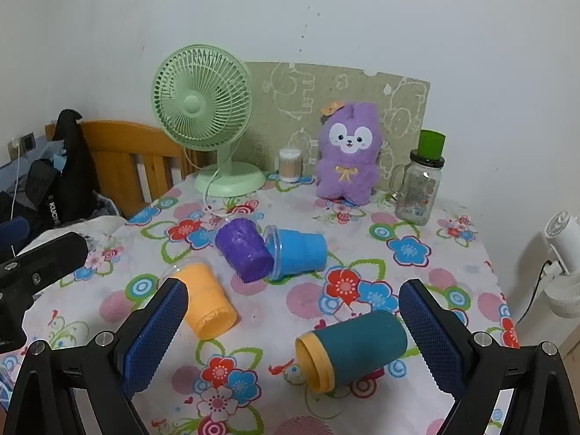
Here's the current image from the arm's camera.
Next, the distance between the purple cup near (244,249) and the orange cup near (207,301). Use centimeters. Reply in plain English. The distance is about 9.8 centimetres.
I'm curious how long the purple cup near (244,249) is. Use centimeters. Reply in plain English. Somewhere around 9.2 centimetres.
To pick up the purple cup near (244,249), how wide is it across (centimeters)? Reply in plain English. Close to 5.9 centimetres.
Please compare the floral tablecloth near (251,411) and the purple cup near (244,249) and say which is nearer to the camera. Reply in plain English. The floral tablecloth is nearer the lens.
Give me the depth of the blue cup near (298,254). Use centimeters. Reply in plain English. It's about 35.7 centimetres away.
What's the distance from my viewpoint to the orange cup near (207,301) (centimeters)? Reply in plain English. Estimated at 26.9 centimetres.
